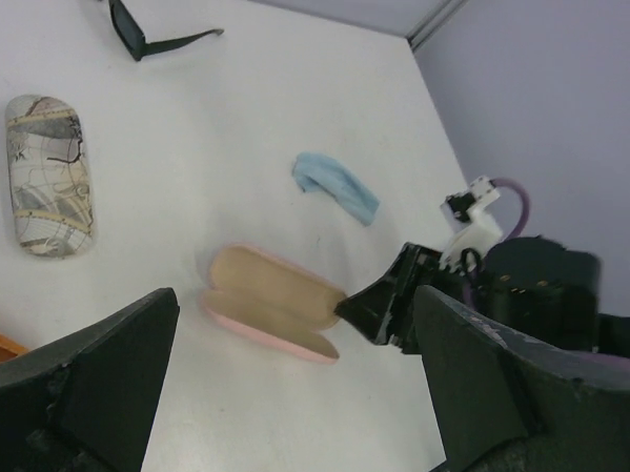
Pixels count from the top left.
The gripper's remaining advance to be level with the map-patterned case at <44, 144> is 21.8 cm.
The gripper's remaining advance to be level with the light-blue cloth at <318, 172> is 34.5 cm.
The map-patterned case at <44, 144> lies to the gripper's left.
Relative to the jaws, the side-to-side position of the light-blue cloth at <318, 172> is 3.0 cm to the right.
